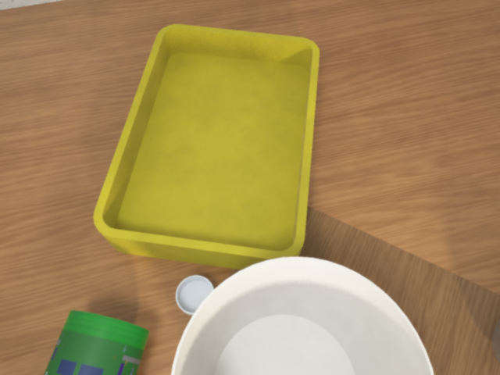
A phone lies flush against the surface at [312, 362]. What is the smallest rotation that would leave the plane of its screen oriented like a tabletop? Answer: 0°
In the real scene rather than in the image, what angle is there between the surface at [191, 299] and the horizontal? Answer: 0°
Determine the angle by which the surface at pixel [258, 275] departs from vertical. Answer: 1°
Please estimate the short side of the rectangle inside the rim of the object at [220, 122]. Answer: 17 centimetres
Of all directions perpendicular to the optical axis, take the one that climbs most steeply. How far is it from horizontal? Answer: 28°
